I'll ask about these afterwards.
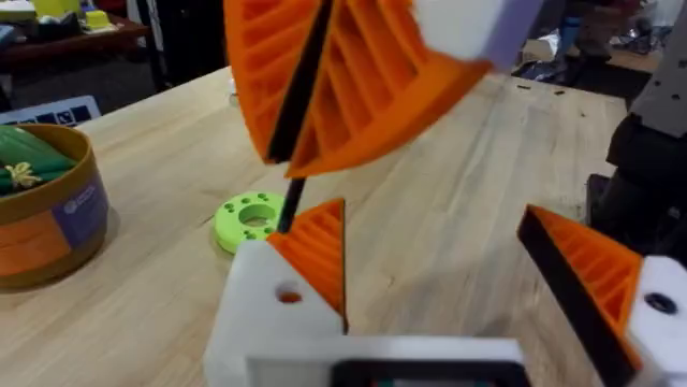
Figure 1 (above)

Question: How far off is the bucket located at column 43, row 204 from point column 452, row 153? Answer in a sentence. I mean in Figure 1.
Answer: A string stretched from point column 452, row 153 to the bucket located at column 43, row 204 would measure 49.1 centimetres.

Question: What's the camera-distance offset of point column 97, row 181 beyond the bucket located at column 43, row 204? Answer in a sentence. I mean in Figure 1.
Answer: The distance from the camera to point column 97, row 181 exceeds that to the bucket located at column 43, row 204 by 5.5 centimetres.

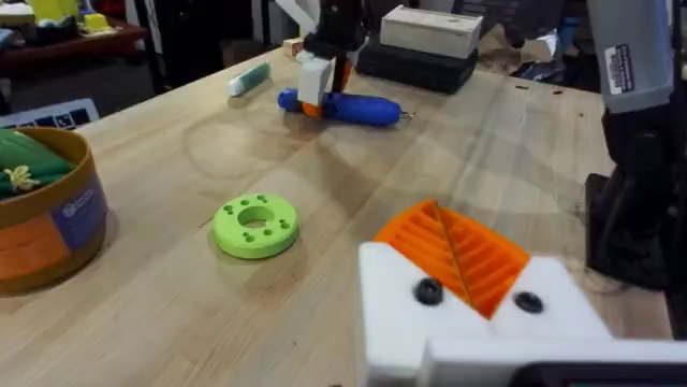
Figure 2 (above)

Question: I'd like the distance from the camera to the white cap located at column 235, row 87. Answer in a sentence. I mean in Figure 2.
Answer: The distance between the camera and the white cap located at column 235, row 87 comes out to 70.2 centimetres.

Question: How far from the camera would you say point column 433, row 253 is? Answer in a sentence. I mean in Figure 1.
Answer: The camera depth at point column 433, row 253 is 41.0 centimetres.

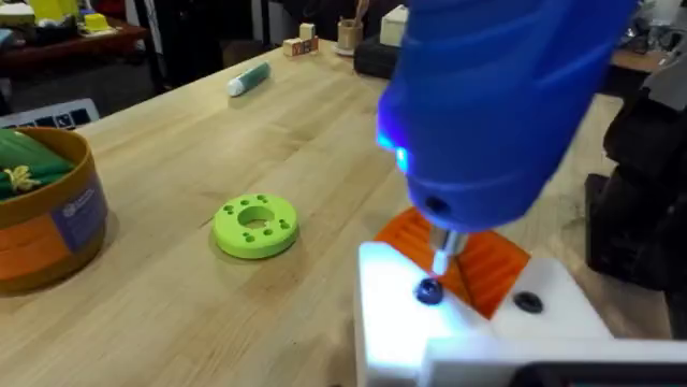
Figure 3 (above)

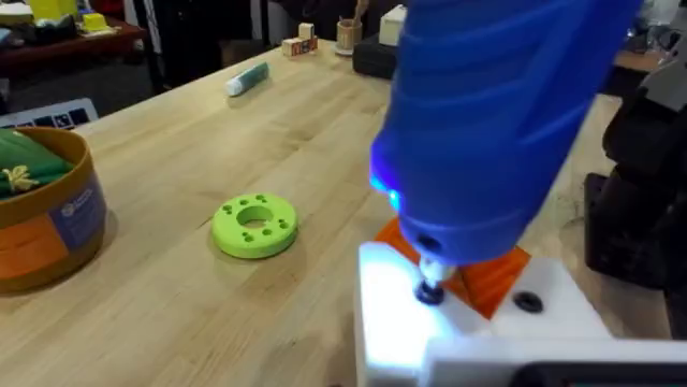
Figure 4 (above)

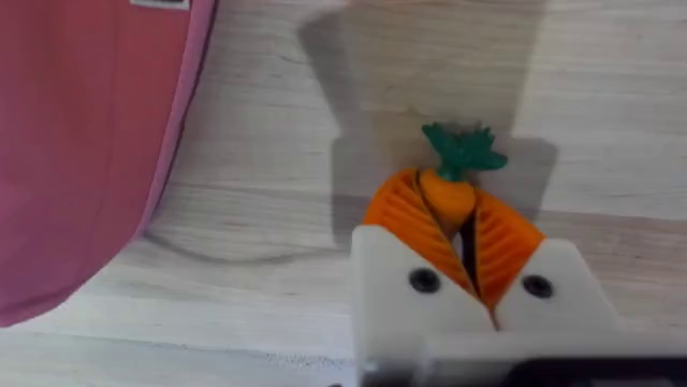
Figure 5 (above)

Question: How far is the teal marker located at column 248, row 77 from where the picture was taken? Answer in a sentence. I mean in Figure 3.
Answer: The estimated depth of the teal marker located at column 248, row 77 from the camera is 73.3 centimetres.

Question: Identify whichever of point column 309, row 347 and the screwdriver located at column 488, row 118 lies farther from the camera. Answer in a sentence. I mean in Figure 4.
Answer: Of point column 309, row 347 and the screwdriver located at column 488, row 118, the one farther from the camera is point column 309, row 347.

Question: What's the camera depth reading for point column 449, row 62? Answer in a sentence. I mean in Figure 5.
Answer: From where the picture was taken, point column 449, row 62 is about 16.3 centimetres away.

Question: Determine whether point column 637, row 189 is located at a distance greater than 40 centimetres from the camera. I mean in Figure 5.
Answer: No

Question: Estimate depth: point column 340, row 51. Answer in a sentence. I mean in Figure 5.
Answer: The camera sees point column 340, row 51 at a depth of 16.5 centimetres.

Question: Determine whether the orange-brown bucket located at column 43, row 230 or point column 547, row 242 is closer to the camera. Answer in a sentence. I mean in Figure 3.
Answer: Between point column 547, row 242 and the orange-brown bucket located at column 43, row 230, the nearer to the camera turns out to be the orange-brown bucket located at column 43, row 230.

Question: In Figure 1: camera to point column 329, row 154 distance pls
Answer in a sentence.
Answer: Seen from the camera, point column 329, row 154 lies at a depth of 12.7 centimetres.

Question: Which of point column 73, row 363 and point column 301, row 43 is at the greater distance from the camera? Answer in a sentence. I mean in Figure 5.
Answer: Of the pair point column 73, row 363 and point column 301, row 43, the one farther out is point column 73, row 363.

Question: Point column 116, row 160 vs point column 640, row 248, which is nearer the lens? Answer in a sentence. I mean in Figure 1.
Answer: Depth-wise, of point column 116, row 160 and point column 640, row 248, the nearer is point column 640, row 248.

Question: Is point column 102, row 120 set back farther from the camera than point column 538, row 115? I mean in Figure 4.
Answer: Yes

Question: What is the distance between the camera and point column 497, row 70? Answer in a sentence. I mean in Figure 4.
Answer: The distance from the camera to point column 497, row 70 is 9.3 centimetres.

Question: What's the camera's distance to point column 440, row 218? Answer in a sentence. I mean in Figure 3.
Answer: The camera depth at point column 440, row 218 is 12.5 centimetres.

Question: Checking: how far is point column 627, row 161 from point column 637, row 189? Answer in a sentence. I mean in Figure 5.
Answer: The distance of point column 627, row 161 from point column 637, row 189 is about 1.7 centimetres.

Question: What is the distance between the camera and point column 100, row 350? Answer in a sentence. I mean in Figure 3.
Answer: The z-distance from the camera to point column 100, row 350 is 30.3 centimetres.

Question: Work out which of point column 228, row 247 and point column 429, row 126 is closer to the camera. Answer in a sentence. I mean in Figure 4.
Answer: Of point column 228, row 247 and point column 429, row 126, the camera is closer to point column 429, row 126.

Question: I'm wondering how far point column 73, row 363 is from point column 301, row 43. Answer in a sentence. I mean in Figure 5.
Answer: The vector from point column 301, row 43 to point column 73, row 363 has a length of 26.8 centimetres.

